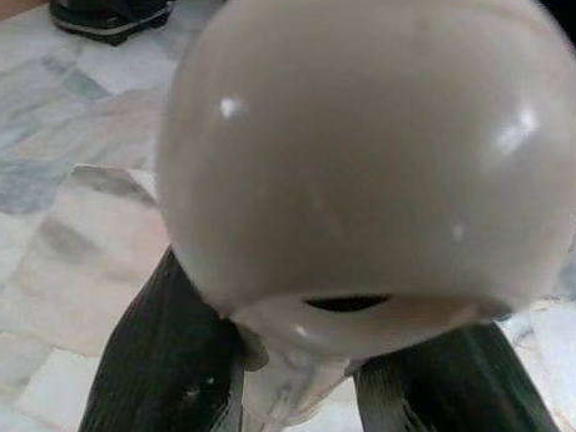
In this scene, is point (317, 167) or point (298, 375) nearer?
point (317, 167)

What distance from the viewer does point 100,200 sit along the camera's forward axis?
998 mm

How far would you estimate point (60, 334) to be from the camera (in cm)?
81.0

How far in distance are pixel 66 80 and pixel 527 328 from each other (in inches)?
45.79

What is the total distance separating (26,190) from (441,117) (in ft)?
3.57

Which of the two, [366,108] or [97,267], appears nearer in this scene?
[366,108]

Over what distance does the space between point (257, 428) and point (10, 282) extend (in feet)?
2.86

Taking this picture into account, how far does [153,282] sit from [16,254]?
3.085ft

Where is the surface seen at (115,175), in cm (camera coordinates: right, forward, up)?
(-36.1, 104.8, 8.4)

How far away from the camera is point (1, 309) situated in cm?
82.5

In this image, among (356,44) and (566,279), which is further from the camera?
(566,279)

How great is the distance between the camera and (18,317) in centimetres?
82.1

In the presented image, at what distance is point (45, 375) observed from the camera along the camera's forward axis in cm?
76.8

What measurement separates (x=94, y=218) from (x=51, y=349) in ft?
0.89

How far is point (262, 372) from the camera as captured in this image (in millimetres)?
81

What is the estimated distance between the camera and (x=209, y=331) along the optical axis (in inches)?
2.45

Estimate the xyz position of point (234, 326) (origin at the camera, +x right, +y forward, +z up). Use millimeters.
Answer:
(-7, 65, -14)

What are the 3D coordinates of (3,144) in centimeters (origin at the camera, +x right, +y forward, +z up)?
(-62.6, 107.6, 15.7)

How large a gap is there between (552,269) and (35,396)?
83.5cm

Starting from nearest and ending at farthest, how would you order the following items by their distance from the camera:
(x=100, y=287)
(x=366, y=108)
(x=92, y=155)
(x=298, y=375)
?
(x=366, y=108) → (x=298, y=375) → (x=100, y=287) → (x=92, y=155)

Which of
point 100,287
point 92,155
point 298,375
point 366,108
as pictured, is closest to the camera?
point 366,108

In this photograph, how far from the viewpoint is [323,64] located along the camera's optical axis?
5.1 cm

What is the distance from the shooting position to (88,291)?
864 mm
